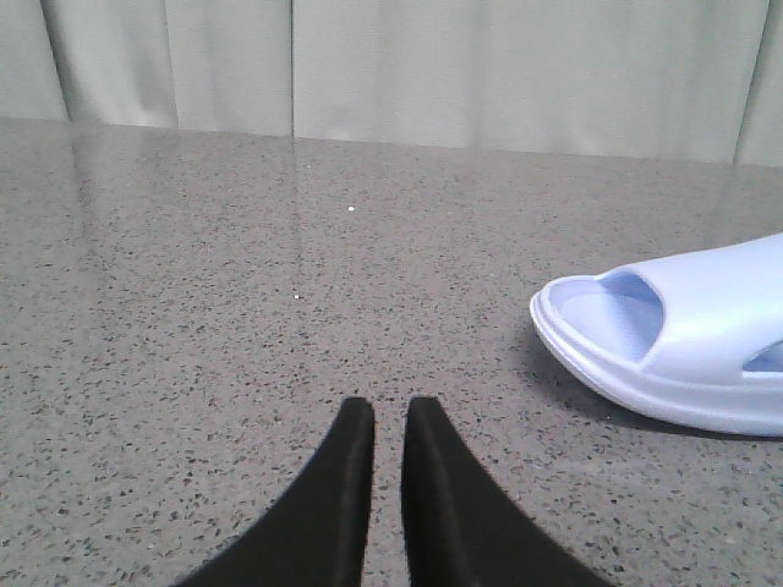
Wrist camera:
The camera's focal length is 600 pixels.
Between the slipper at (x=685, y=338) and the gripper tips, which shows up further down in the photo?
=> the gripper tips
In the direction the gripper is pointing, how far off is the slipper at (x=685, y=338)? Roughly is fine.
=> 11 centimetres
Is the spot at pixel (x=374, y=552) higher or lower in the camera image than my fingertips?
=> lower
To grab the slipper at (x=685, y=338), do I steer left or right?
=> right
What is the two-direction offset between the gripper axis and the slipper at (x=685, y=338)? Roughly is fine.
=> right 11 centimetres, then down 3 centimetres
